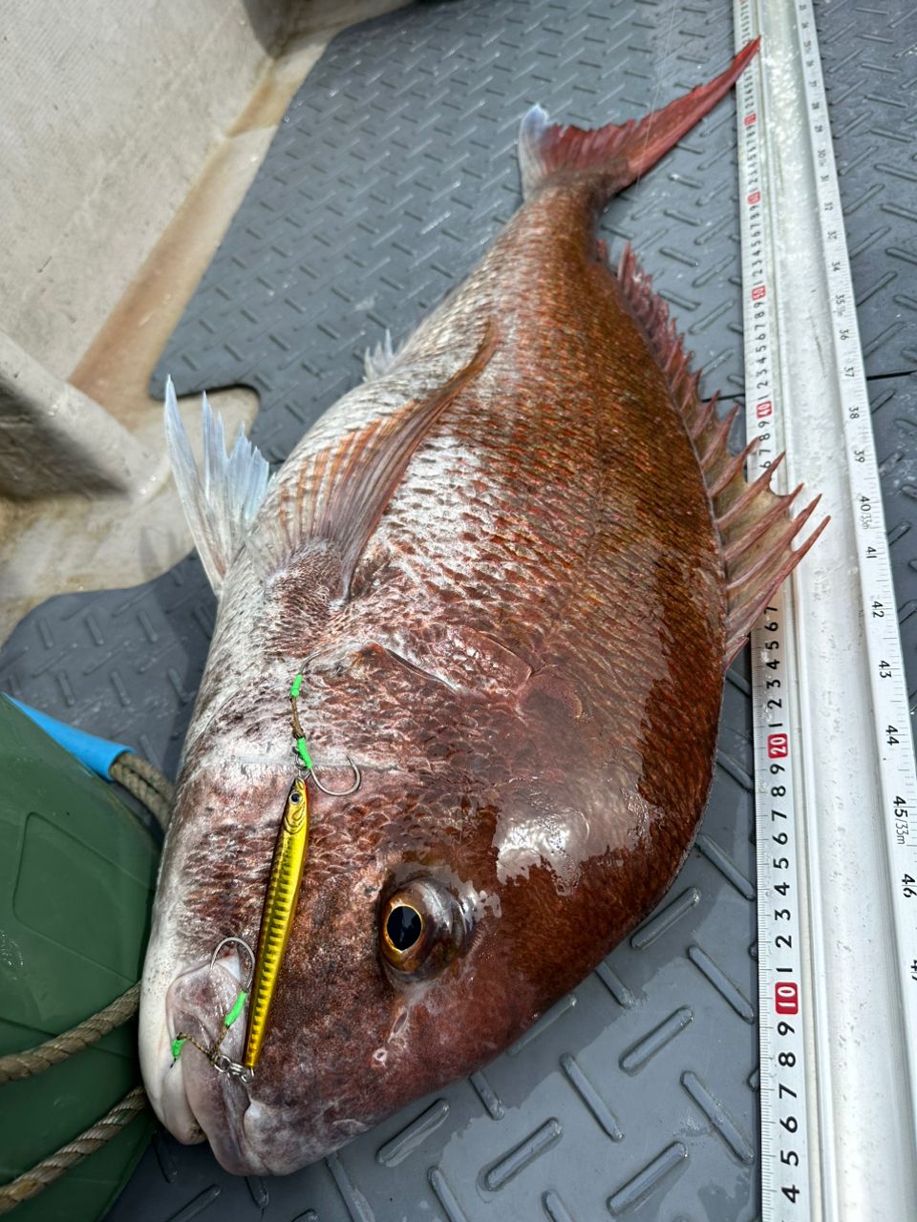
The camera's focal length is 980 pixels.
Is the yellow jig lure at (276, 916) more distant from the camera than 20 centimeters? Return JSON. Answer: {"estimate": true}
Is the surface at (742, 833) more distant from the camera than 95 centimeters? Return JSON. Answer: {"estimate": false}
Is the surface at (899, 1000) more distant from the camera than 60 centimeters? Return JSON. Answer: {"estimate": false}
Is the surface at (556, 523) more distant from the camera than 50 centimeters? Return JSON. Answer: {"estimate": false}
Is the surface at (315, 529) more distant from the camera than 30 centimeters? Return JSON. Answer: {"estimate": true}
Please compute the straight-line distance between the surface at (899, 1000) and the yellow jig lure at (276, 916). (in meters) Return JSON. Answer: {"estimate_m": 0.212}
